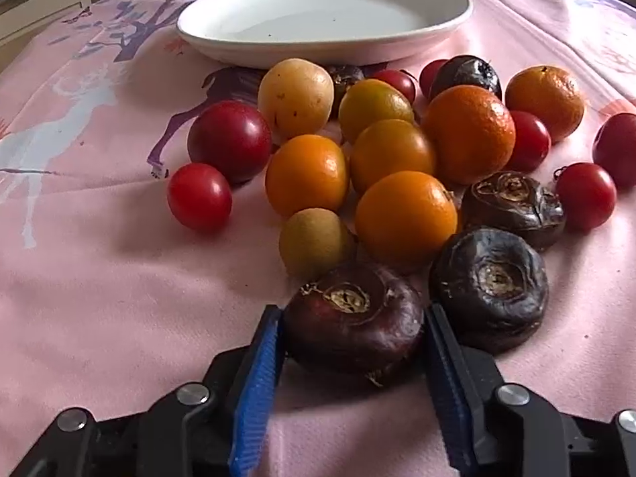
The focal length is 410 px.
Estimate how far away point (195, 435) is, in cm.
6.6
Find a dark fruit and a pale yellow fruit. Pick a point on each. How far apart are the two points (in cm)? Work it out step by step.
Dark fruit: at (490, 281), depth ≈ 12.5 cm
Pale yellow fruit: at (296, 96), depth ≈ 20.3 cm
Difference in the image plane ≈ 10.9 cm
Depth difference = 20.3 - 12.5 = 7.8 cm
Straight-line distance = sqrt(difference in the image plane^2 + depth difference^2) = sqrt(10.9^2 + 7.8^2) = 13.4 cm
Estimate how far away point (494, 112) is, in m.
0.171
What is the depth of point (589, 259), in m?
0.148
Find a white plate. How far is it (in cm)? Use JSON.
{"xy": [344, 14], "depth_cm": 36.6}
